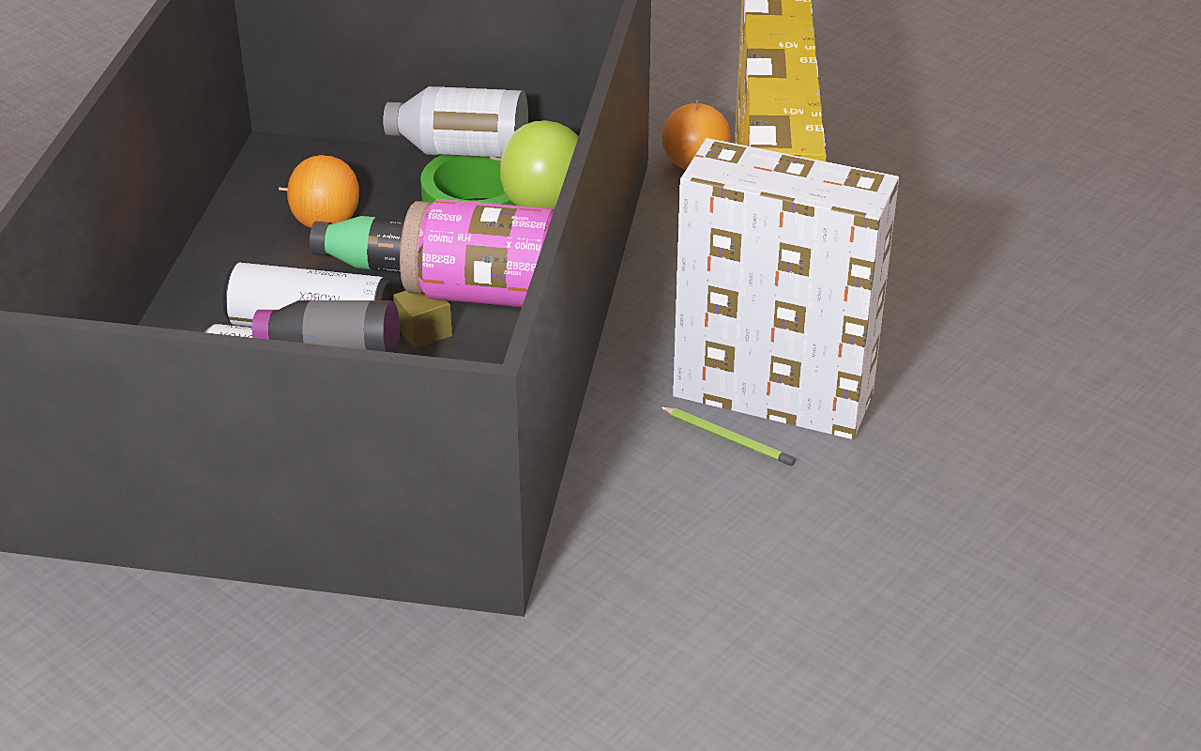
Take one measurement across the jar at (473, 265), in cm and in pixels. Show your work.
Actual span: about 8.0 cm
Opposite edges: (470, 302), (479, 203)
Span in pixels = sqrt((479 - 470)^2 + (302 - 203)^2) = 99 px
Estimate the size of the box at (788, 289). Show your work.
Actual span: about 15.8 cm
Opposite edges: (677, 276), (883, 301)
Span in pixels = sqrt((883 - 677)^2 + (301 - 276)^2) = 208 px
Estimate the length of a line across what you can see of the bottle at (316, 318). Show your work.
Actual span: about 11.2 cm
Opposite edges: (254, 312), (399, 327)
Span in pixels = sqrt((399 - 254)^2 + (327 - 312)^2) = 146 px
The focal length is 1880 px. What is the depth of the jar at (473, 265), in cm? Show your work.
Distance = focal length * actual span / span in pixels = 1880 * 8.0 / 99 = 151.9 cm
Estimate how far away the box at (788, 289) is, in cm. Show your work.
Distance = focal length * actual span / span in pixels = 1880 * 15.8 / 208 = 142.8 cm
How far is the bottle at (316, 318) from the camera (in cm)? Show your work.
Distance = focal length * actual span / span in pixels = 1880 * 11.2 / 146 = 144.2 cm
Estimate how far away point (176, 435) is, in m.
1.283
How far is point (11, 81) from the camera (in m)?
1.918
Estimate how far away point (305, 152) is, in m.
1.808
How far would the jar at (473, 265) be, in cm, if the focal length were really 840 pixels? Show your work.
Distance = focal length * actual span / span in pixels = 840 * 8.0 / 99 = 67.9 cm
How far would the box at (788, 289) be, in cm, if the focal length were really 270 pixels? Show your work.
Distance = focal length * actual span / span in pixels = 270 * 15.8 / 208 = 20.5 cm
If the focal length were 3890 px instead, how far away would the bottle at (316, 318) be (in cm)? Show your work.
Distance = focal length * actual span / span in pixels = 3890 * 11.2 / 146 = 298.4 cm
